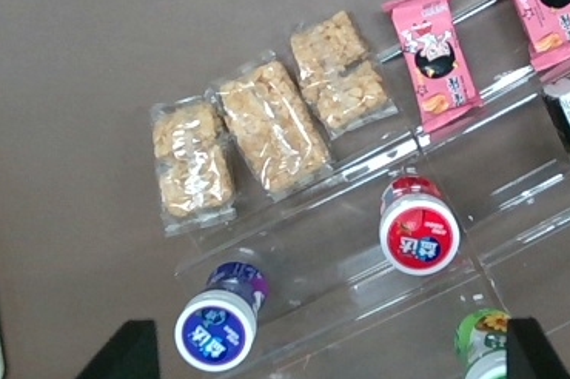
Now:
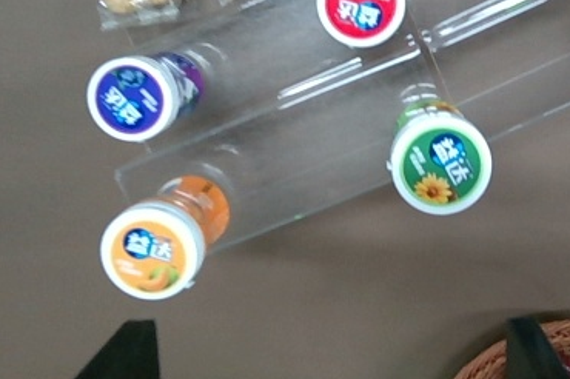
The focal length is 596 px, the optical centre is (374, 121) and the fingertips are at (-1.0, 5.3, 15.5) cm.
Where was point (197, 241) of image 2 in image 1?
out of view
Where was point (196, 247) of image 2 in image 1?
out of view
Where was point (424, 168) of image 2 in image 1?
out of view
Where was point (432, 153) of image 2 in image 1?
out of view
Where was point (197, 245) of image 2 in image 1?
out of view
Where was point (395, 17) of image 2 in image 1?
[451, 248]
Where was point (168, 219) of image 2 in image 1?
out of view
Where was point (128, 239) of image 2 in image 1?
out of view
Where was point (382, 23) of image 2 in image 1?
[441, 254]
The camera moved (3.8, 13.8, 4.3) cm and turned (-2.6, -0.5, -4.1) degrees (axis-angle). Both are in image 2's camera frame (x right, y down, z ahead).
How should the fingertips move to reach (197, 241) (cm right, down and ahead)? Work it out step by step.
Same point in image 1: out of view, so can't triangulate
Estimated depth: about 33.8 cm
Right of the camera = (x - centre x) * depth / focal length = (197 - 374) * 33.8 / 596 = -10.0 cm
Down from the camera = (y - centre y) * depth / focal length = (241 - 121) * 33.8 / 596 = 6.8 cm
From the fingertips = (right, down, depth) - fingertips = (-10.0, 6.8, 33.8) - (-1.0, 5.3, 15.5) = (-9.0, 1.5, 18.3) cm
Is that point where the fingertips would close? no
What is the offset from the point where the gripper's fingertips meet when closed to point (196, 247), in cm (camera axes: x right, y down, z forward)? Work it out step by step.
Same point in image 1: out of view, so can't triangulate
Estimated depth: about 33.4 cm
Right of the camera = (x - centre x) * depth / focal length = (196 - 374) * 33.4 / 596 = -10.0 cm
Down from the camera = (y - centre y) * depth / focal length = (247 - 121) * 33.4 / 596 = 7.1 cm
From the fingertips = (right, down, depth) - fingertips = (-10.0, 7.1, 33.4) - (-1.0, 5.3, 15.5) = (-9.0, 1.8, 17.9) cm
Is that point where the fingertips would close? no
